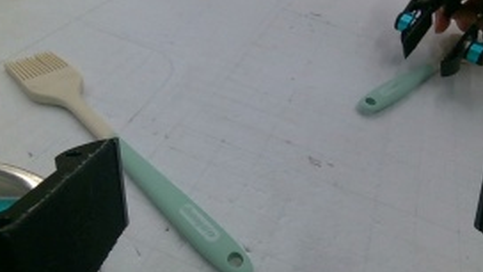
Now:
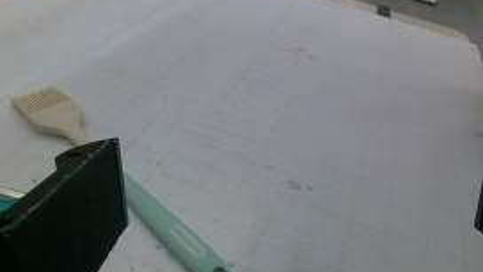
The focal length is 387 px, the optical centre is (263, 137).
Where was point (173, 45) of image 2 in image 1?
[180, 8]
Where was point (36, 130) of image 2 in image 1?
[32, 99]
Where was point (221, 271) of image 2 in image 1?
[237, 256]
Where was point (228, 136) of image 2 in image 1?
[241, 107]
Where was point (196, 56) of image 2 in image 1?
[205, 20]
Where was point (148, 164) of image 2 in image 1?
[155, 137]
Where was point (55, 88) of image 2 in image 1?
[53, 53]
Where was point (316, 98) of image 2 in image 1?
[336, 67]
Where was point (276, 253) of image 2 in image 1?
[296, 236]
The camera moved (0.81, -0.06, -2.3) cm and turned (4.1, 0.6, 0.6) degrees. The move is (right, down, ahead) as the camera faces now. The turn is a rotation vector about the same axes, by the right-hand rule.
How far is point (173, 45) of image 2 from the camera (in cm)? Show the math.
In image 1: (180, 8)
Lens distortion: small
With the camera's turn undone = (180, 8) rotated by (-4.1, -0.6, -0.6) degrees = (176, 39)
Disparity in y = 39 - 45 = -6 px, too small to triangulate
Estimated depth ≈ 37.5 cm
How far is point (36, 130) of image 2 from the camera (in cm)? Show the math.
In image 1: (32, 99)
Lens distortion: small
With the camera's turn undone = (32, 99) rotated by (-4.1, -0.6, -0.6) degrees = (27, 129)
Disparity in x = 27 - 36 = -9 px, too small to triangulate
Estimated depth ≈ 25.4 cm
